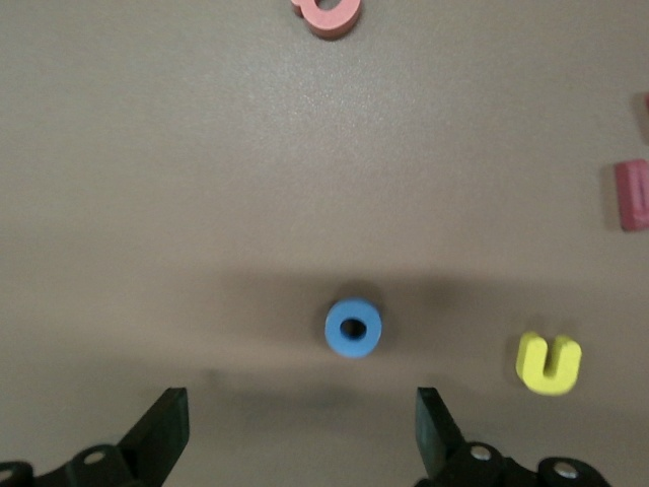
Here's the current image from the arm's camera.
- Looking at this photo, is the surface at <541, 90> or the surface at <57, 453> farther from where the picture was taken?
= surface at <57, 453>
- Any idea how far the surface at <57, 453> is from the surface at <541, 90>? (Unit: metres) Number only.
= 0.275
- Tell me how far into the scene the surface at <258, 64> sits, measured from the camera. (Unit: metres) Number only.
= 0.163
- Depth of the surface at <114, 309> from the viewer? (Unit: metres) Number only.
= 0.180
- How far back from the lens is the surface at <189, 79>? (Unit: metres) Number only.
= 0.166
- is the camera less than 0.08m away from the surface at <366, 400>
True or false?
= False
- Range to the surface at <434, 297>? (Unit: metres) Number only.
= 0.171
